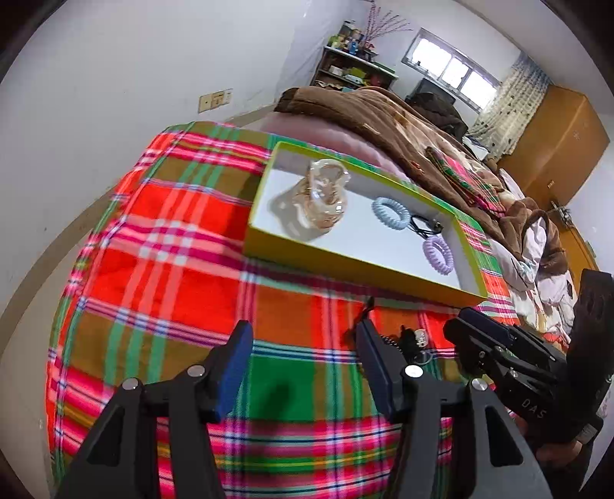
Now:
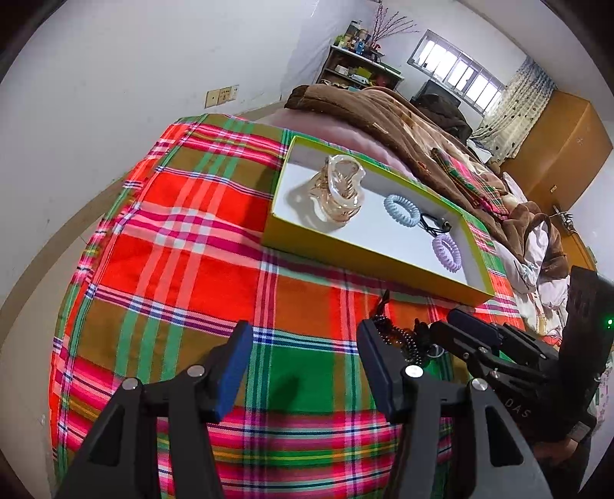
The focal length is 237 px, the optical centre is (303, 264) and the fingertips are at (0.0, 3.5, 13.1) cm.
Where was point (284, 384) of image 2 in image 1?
[271, 392]
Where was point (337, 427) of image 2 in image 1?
[318, 435]
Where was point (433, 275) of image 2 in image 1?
[420, 280]
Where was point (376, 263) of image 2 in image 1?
[360, 270]
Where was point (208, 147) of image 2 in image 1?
[193, 156]
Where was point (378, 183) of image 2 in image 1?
[367, 186]
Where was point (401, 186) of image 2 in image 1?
[390, 188]
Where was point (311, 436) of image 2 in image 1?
[297, 444]
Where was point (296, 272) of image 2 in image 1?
[277, 281]
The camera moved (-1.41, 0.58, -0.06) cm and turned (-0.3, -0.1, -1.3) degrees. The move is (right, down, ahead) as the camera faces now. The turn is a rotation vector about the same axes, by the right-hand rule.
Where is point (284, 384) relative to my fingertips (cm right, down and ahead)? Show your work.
Same point in image 1: (271, 392)
Lens distortion: too large to triangulate
Depth ≈ 13.3 cm
Right of the camera ≈ -1.1 cm
Down from the camera ≈ 7.4 cm
Offset = (right, down, depth) - fingertips = (-1.1, 7.4, 13.3) - (0.0, 3.5, 13.1) = (-1.1, 3.9, 0.2) cm
Is that point where the fingertips would close? no
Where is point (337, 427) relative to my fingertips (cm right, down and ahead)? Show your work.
Same point in image 1: (318, 435)
Lens distortion: too large to triangulate
Depth ≈ 12.6 cm
Right of the camera ≈ 2.2 cm
Down from the camera ≈ 10.6 cm
Offset = (right, down, depth) - fingertips = (2.2, 10.6, 12.6) - (0.0, 3.5, 13.1) = (2.2, 7.1, -0.5) cm
Is that point where the fingertips would close? no
